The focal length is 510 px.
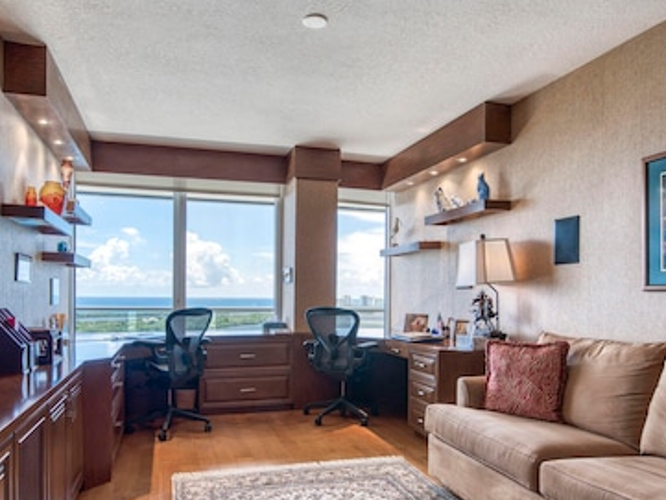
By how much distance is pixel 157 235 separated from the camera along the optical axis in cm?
542

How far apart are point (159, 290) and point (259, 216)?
138 centimetres

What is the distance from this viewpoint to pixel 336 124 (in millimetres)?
4578

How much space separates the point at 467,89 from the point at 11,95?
9.73 feet

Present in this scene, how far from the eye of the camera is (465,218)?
15.0 feet

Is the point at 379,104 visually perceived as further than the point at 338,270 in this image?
No

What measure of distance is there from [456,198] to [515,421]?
7.72 feet

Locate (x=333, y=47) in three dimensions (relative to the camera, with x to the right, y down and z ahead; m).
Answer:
(-0.02, -1.20, 3.18)

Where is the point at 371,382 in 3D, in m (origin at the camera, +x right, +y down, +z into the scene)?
(0.38, 1.39, 5.23)

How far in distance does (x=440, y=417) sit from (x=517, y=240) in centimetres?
160

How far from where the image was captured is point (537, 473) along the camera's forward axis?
227 cm

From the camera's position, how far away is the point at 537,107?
3851mm

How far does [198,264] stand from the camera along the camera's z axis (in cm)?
550

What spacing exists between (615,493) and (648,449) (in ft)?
2.13

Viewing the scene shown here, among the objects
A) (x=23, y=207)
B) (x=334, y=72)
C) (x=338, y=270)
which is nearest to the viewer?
(x=23, y=207)

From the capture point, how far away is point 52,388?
201 centimetres

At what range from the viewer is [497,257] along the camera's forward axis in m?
3.82

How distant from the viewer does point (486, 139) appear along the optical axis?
13.2ft

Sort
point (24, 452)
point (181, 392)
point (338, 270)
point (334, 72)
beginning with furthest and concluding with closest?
point (338, 270) → point (181, 392) → point (334, 72) → point (24, 452)

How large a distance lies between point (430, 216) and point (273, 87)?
183cm

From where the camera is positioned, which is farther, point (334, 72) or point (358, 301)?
point (358, 301)

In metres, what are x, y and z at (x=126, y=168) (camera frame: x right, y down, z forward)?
(-2.03, -0.78, 4.91)
